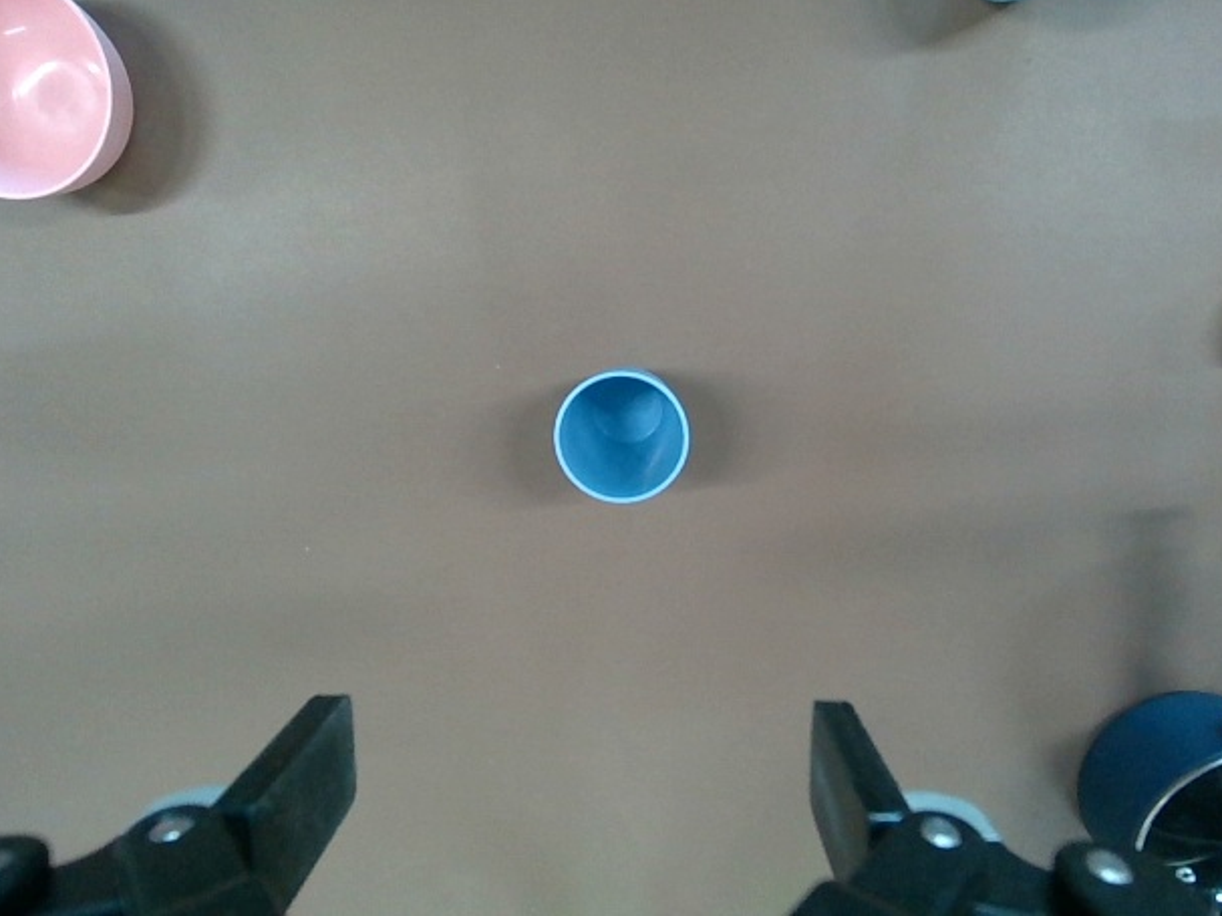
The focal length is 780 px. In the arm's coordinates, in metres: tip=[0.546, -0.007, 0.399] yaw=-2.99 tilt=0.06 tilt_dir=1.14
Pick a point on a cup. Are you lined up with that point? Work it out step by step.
Cup: pixel (621, 423)
Spot straight below the gripper: (638, 427)
Error right in the image ≈ -0.013 m
Error up in the image ≈ 0.004 m
Image right, in the arm's axes = (cos(yaw), sin(yaw)) = (cos(-2.99), sin(-2.99)) = (-0.989, -0.151)
Image up, in the arm's axes = (-sin(yaw), cos(yaw)) = (0.151, -0.989)
Move = error right × image right + error up × image up = -0.013 × (-0.989, -0.151) + 0.004 × (0.151, -0.989) = (0.013, -0.002) m
Goal = tip + move = (0.546, -0.007) + (0.013, -0.002) = (0.559, -0.009) m
Distance to move = √(0.013² + (-0.002)²) = 0.013 m
Lined up (within 0.02 m)? 0.013 < 0.02, so yes
